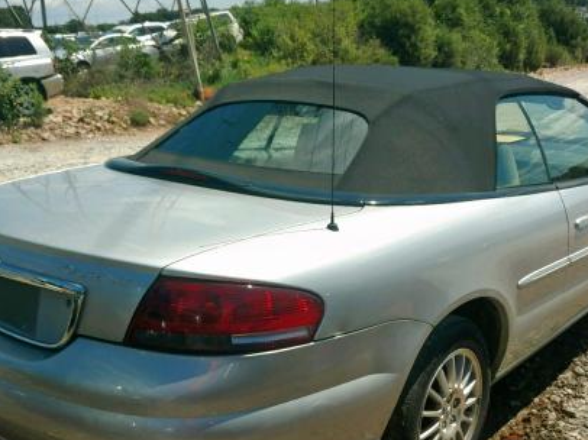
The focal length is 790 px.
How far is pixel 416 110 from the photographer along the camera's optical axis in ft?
11.0

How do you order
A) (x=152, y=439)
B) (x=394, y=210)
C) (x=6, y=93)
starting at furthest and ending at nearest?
1. (x=6, y=93)
2. (x=394, y=210)
3. (x=152, y=439)

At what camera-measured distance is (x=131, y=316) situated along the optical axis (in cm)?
227

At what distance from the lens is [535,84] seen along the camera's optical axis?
4059 mm

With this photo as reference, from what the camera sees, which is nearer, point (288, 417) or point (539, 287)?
point (288, 417)

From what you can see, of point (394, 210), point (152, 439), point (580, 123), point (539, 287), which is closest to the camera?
point (152, 439)

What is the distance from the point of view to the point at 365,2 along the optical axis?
31.8 m

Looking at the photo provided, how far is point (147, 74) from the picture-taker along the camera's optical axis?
20129 mm

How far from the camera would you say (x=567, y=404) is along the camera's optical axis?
3.84 metres

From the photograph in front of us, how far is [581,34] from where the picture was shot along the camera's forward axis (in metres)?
44.7

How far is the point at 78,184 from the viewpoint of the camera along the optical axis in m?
3.22

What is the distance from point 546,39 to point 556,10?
429 centimetres

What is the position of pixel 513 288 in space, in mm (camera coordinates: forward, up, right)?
(3202, -279, 886)

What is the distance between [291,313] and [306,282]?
0.11 metres

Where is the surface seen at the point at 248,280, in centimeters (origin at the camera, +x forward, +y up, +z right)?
(229, -17, -13)

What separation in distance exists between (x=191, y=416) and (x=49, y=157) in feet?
38.0

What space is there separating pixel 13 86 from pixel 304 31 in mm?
11428

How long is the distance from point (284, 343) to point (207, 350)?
0.23 m

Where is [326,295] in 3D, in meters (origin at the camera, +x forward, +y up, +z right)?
(2.38, -0.23, 0.10)

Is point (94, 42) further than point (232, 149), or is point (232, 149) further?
point (94, 42)

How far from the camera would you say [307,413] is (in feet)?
7.71

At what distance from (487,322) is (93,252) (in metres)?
1.66

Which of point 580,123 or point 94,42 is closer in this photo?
point 580,123
